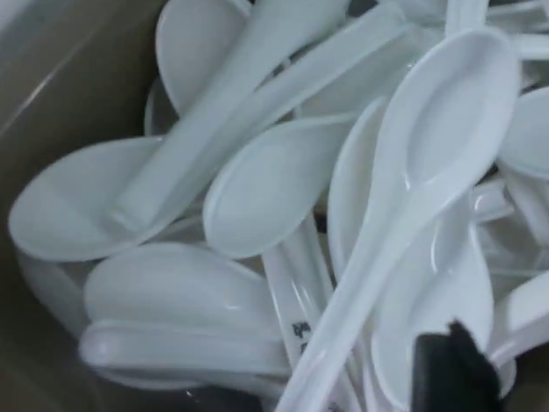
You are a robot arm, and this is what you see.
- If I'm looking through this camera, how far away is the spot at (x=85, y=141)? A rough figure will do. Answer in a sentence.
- By my estimate, the spot at (x=85, y=141) is 30 cm from the camera.
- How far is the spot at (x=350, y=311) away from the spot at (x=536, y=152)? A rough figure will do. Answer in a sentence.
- The spot at (x=350, y=311) and the spot at (x=536, y=152) are 9 cm apart.
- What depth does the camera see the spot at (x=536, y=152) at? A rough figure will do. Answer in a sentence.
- The range from the camera to the spot at (x=536, y=152) is 29 cm.
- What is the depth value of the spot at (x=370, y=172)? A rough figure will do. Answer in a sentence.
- The distance between the lens and the spot at (x=370, y=172) is 28 cm.
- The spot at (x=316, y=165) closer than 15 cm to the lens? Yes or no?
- No.
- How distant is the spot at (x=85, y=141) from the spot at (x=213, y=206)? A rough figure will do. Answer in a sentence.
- The spot at (x=213, y=206) and the spot at (x=85, y=141) are 6 cm apart.
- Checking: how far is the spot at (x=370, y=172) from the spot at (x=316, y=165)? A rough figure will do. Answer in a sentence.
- A straight line from the spot at (x=370, y=172) to the spot at (x=316, y=165) would be 2 cm long.
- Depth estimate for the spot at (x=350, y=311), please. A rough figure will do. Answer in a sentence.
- Along the camera's viewing axis, the spot at (x=350, y=311) is 27 cm out.
